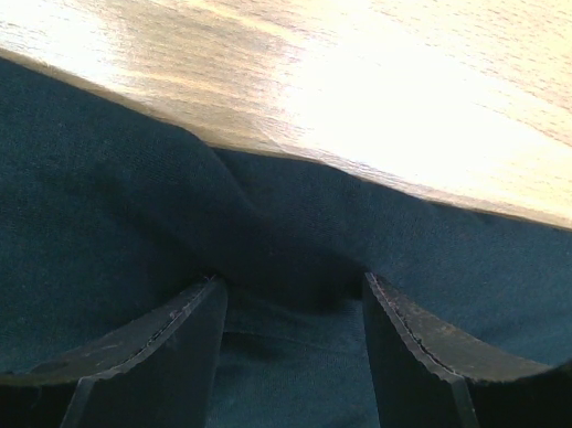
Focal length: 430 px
### Determine whether pixel [490, 54] is located at a distance greater than 6 cm from the camera.
[A] Yes [B] No
[A]

### Which of these two is further from the camera: pixel [187, 386], pixel [544, 21]?
[A] pixel [187, 386] [B] pixel [544, 21]
[B]

### Pixel [225, 166] and pixel [363, 255]: distance?
[A] 9 cm [B] 6 cm
[B]

